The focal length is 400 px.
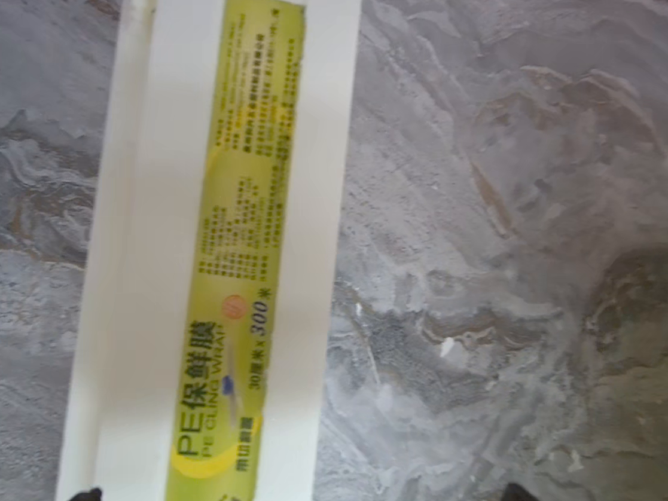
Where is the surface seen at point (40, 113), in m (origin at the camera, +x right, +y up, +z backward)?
(-0.154, 0.067, -0.201)

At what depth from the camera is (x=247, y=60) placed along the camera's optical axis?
0.480 feet

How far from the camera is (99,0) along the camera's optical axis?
21.6 centimetres

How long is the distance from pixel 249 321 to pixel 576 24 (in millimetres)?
312

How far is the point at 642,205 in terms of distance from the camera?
309mm

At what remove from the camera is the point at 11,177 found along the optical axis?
0.635 feet

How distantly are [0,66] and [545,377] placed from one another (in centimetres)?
36.0

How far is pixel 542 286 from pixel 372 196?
0.129 meters

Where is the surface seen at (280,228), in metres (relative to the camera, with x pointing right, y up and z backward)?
(-0.020, 0.007, -0.143)

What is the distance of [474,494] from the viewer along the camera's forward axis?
25.0 centimetres

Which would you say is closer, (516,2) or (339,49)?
(339,49)

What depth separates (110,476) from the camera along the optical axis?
0.117m

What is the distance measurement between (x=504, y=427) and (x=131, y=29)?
0.281 meters

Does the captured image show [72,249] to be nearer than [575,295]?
Yes

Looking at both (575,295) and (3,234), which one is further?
(575,295)

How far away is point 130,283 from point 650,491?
35.8 centimetres

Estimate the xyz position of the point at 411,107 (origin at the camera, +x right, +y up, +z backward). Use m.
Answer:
(0.047, 0.083, -0.264)

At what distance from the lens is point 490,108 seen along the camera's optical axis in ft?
0.919

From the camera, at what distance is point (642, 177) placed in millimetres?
312

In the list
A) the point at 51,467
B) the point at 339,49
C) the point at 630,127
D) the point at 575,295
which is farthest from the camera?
the point at 630,127

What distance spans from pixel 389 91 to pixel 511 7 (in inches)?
4.29

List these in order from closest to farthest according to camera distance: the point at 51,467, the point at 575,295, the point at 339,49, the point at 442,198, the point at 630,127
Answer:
1. the point at 339,49
2. the point at 51,467
3. the point at 442,198
4. the point at 575,295
5. the point at 630,127

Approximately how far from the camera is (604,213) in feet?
0.981
